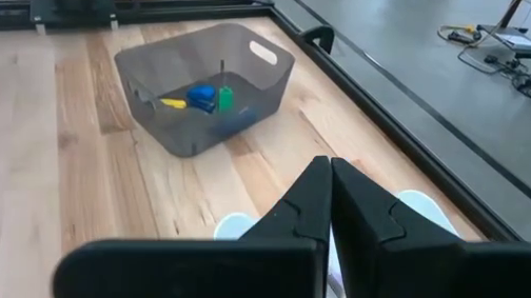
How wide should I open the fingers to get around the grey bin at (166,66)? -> 8.5 inches
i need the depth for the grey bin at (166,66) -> 18.4 inches
